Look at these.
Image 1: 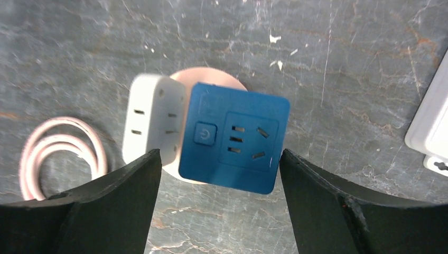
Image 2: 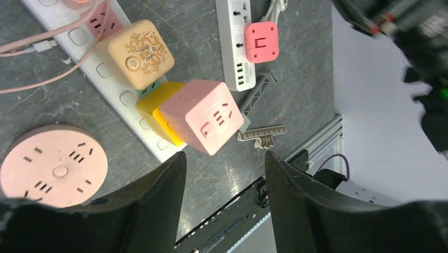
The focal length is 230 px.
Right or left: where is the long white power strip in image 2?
left
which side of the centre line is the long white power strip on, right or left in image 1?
right
